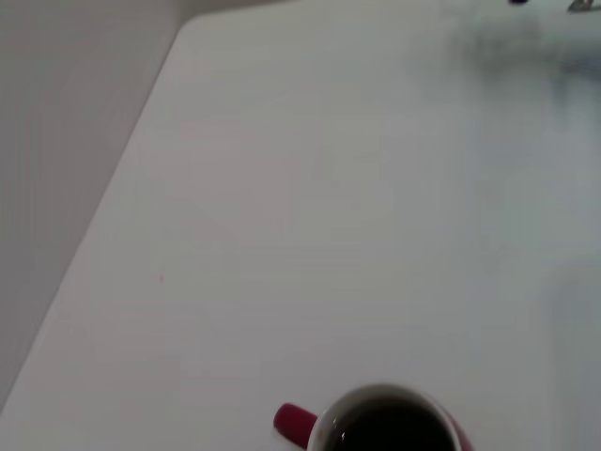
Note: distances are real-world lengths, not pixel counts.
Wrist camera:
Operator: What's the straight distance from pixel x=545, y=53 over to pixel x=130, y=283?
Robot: roughly 440 mm
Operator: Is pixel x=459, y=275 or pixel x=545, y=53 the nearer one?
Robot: pixel x=459, y=275
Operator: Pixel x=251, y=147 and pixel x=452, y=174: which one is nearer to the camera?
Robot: pixel x=452, y=174
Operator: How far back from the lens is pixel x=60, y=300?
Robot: roughly 539 mm
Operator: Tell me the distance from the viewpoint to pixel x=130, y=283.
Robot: roughly 527 mm
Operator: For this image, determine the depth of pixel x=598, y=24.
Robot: roughly 539 mm
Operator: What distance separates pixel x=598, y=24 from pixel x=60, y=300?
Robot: roughly 565 mm
